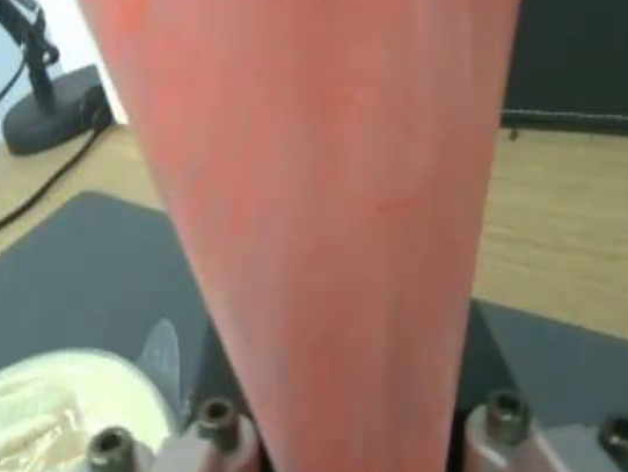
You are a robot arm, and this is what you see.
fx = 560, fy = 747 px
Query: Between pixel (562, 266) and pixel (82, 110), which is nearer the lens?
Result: pixel (562, 266)
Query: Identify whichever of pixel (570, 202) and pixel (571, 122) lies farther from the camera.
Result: pixel (571, 122)
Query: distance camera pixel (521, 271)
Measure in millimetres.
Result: ~276mm
